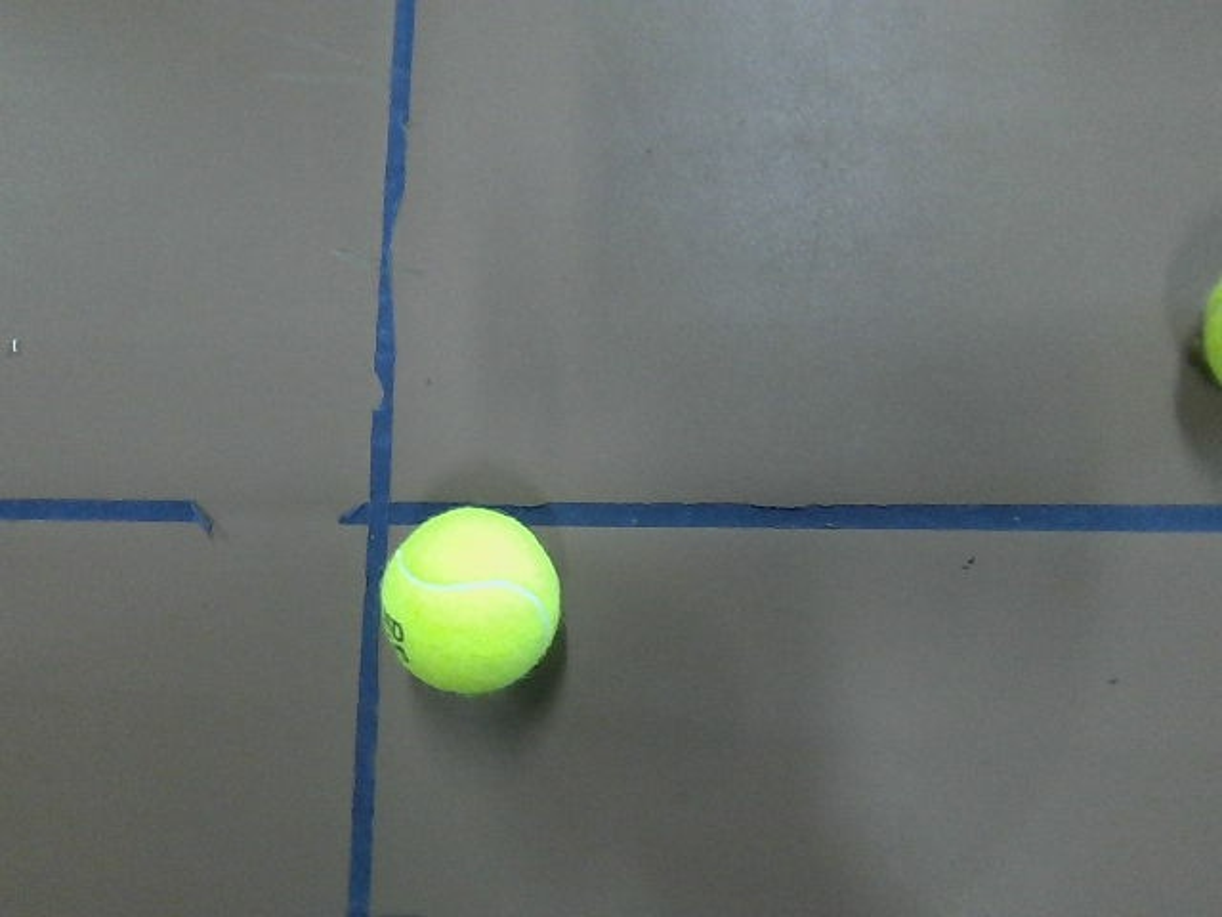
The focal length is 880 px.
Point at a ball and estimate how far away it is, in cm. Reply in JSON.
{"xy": [468, 583], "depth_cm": 31.0}
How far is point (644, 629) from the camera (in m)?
0.36
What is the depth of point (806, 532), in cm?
35.2
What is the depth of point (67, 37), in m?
0.44
